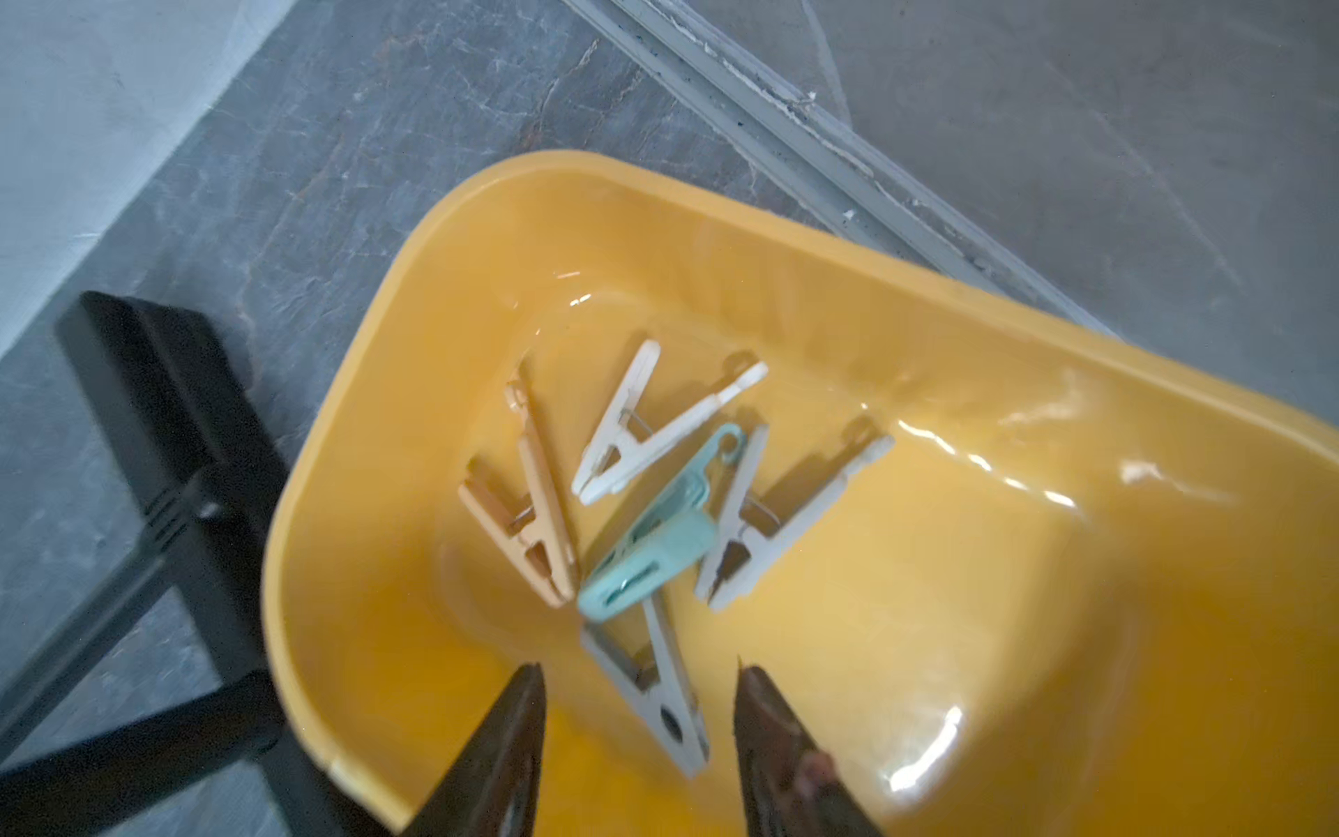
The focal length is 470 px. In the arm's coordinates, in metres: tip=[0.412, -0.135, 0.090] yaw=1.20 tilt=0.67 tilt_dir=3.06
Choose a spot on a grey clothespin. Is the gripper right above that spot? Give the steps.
Grey clothespin: at (660, 696)
Spot straight below the gripper: (693, 613)
Error right in the picture ≈ -0.010 m
Error up in the picture ≈ -0.024 m
Picture right, in the arm's axes = (cos(yaw), sin(yaw)) = (cos(1.20), sin(1.20)) = (0.362, 0.932)
Picture up, in the arm's axes = (-sin(yaw), cos(yaw)) = (-0.932, 0.362)
Move = error right × picture right + error up × picture up = -0.010 × (0.362, 0.932) + (-0.024) × (-0.932, 0.362) = (0.019, -0.018) m
Target = tip + move = (0.412, -0.135) + (0.019, -0.018) = (0.431, -0.153) m
Length of the move = √(0.019² + (-0.018)²) = 0.026 m
Lined up (within 0.02 m)? 0.026 ≥ 0.02, so no
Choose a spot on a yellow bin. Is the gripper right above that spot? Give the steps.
Yellow bin: at (942, 579)
Spot straight below the gripper: (693, 613)
Error right in the picture ≈ 0.081 m
Error up in the picture ≈ 0.012 m
Picture right, in the arm's axes = (cos(yaw), sin(yaw)) = (cos(1.20), sin(1.20)) = (0.362, 0.932)
Picture up, in the arm's axes = (-sin(yaw), cos(yaw)) = (-0.932, 0.362)
Move = error right × picture right + error up × picture up = 0.081 × (0.362, 0.932) + 0.012 × (-0.932, 0.362) = (0.018, 0.080) m
Target = tip + move = (0.412, -0.135) + (0.018, 0.080) = (0.430, -0.055) m
Length of the move = √(0.018² + 0.080²) = 0.082 m
Lined up (within 0.02 m)? 0.082 ≥ 0.02, so no
